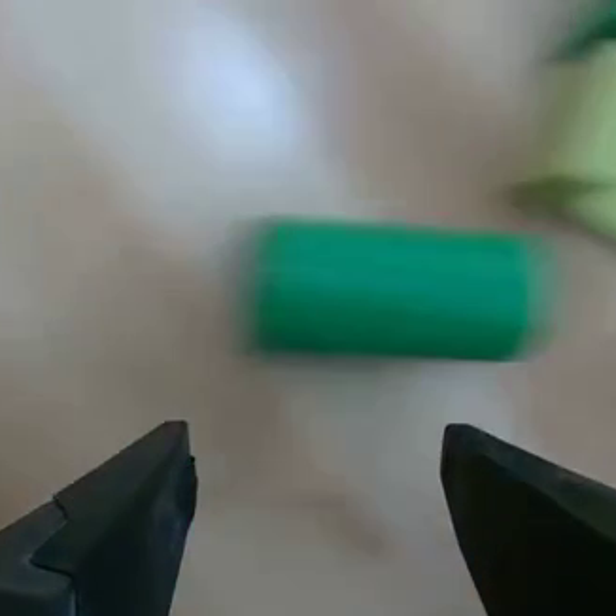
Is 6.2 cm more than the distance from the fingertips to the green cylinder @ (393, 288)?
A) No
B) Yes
B) Yes
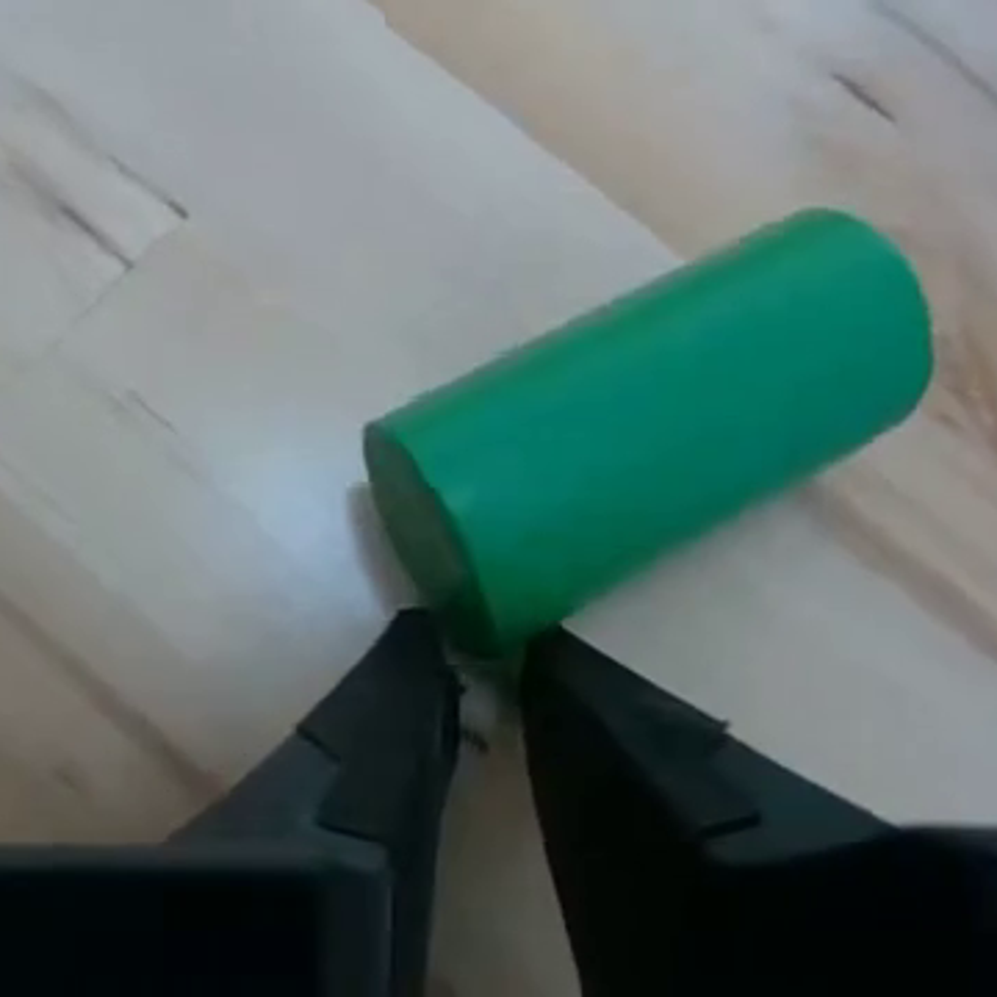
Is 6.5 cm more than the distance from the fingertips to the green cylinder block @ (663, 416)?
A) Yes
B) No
A) Yes
